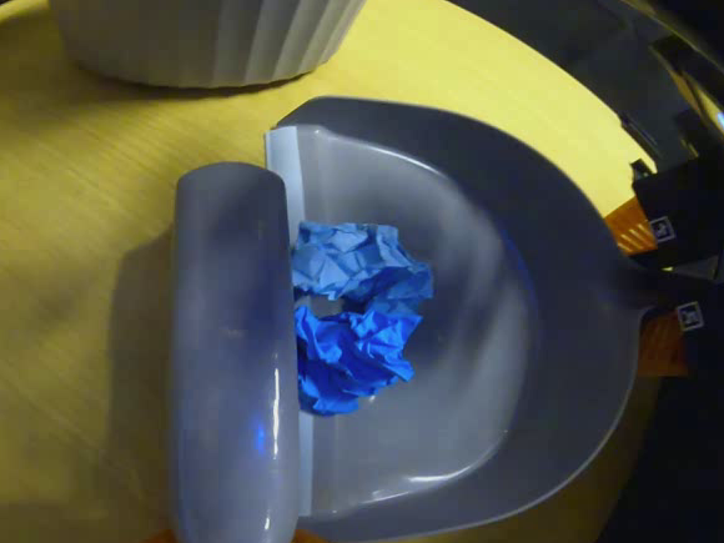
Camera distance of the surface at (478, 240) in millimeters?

210 millimeters

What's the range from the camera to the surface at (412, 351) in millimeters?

178 millimeters

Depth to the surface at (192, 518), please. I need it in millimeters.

72 millimeters

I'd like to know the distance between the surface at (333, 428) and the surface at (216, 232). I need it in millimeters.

101 millimeters

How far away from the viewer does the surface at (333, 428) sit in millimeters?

151 millimeters

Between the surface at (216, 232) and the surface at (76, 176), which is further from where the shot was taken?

the surface at (76, 176)

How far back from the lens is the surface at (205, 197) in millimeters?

110 millimeters

